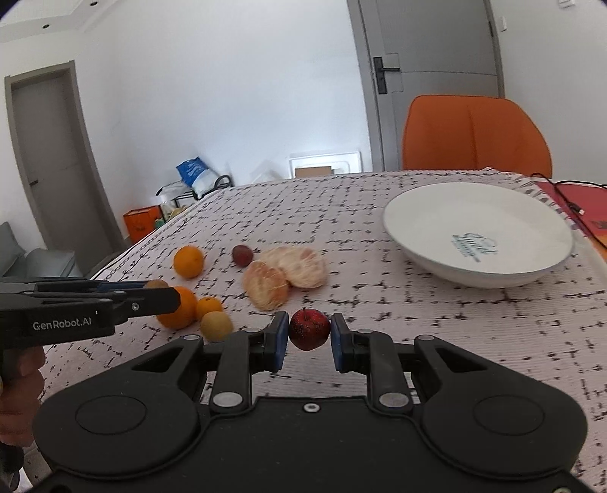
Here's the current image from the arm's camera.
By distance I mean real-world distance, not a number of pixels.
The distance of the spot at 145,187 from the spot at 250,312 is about 2.52 m.
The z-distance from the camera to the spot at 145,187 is 2.21 m.
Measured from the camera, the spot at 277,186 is 0.57 m away.
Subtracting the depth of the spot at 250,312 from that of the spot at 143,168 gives 1.87 m.
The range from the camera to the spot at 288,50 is 1.43 m.
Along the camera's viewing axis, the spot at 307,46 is 1.40 m out.
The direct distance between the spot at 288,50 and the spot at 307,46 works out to 0.13 m.
